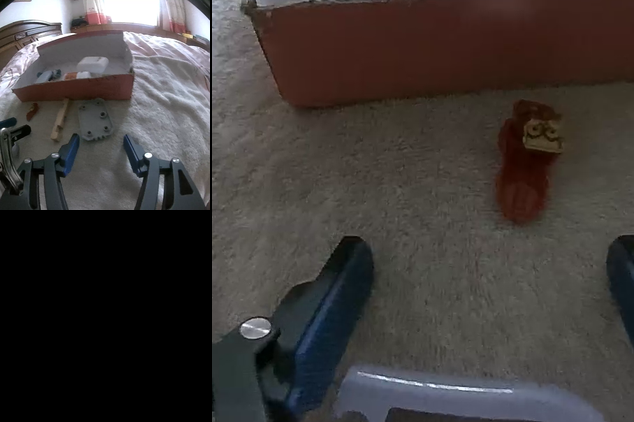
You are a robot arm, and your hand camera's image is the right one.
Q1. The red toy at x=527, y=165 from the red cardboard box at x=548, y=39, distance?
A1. 42 mm

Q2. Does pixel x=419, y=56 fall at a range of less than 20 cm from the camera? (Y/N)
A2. Y

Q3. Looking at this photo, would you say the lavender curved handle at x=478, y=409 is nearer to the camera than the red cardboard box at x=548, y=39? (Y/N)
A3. Y

